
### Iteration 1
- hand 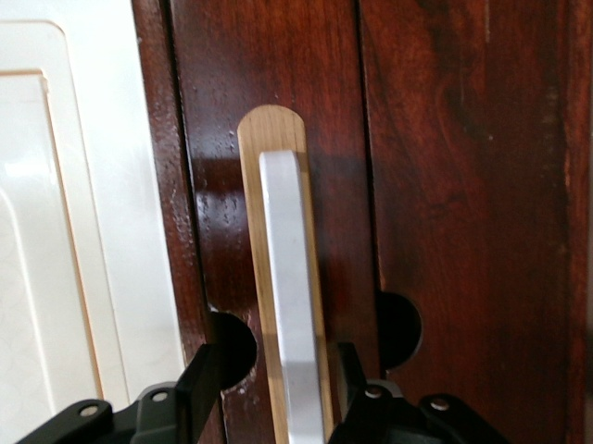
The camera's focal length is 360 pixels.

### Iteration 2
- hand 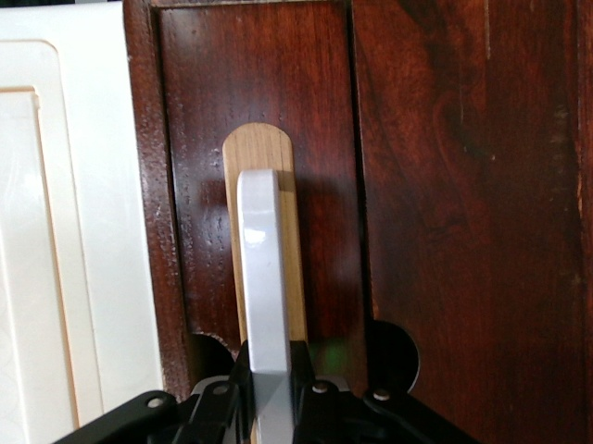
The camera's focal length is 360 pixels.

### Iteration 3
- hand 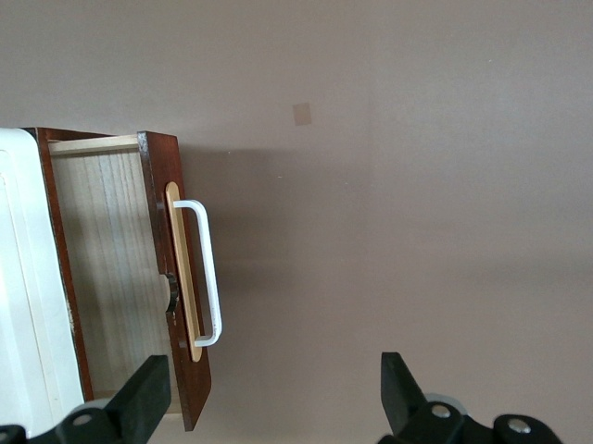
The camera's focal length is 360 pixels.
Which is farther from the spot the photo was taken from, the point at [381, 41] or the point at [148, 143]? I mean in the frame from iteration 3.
point at [381, 41]
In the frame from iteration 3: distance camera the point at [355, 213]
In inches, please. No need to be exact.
21
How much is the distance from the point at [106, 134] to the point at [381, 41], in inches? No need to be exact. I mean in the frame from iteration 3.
16
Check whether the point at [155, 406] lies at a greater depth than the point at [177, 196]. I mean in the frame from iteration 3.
nope
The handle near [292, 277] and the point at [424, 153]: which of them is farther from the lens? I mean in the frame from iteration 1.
point at [424, 153]
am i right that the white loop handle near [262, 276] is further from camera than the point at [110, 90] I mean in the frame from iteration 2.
nope
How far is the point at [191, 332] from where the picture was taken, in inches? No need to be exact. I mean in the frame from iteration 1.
7
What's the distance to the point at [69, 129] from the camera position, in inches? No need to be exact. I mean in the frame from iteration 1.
6
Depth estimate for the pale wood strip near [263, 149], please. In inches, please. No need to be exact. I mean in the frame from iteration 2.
6
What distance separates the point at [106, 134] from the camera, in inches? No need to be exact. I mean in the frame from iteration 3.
20
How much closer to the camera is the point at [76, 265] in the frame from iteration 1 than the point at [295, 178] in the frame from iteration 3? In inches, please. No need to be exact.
14
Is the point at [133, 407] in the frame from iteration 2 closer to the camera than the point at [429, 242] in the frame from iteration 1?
yep
